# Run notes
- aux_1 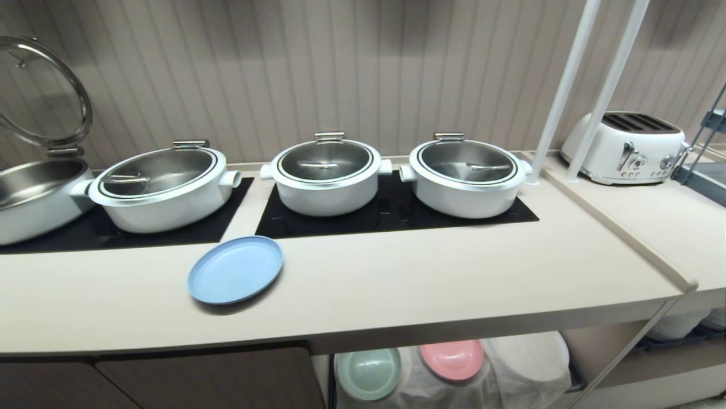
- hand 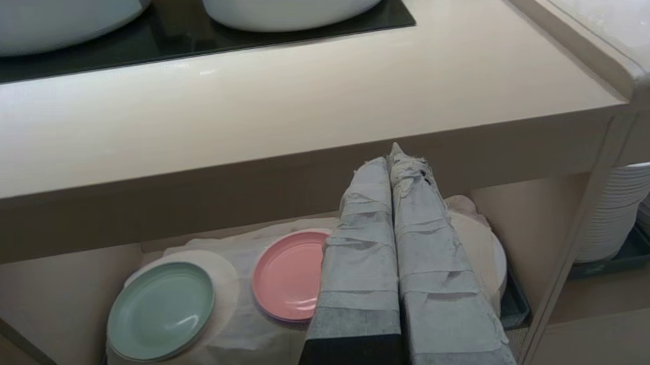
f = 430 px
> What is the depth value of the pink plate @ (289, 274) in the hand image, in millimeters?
Roughly 815 millimetres.
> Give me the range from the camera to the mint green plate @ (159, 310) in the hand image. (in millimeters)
Roughly 795 millimetres.
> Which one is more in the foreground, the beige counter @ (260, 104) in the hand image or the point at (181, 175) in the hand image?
The point at (181, 175) in the hand image.
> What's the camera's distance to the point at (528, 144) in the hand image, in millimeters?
Roughly 452 millimetres.
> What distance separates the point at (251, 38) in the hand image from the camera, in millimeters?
Roughly 660 millimetres.
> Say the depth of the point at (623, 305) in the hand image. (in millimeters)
Roughly 779 millimetres.
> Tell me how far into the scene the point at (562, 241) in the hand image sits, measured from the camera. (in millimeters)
Roughly 610 millimetres.
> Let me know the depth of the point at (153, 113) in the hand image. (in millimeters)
Roughly 524 millimetres.
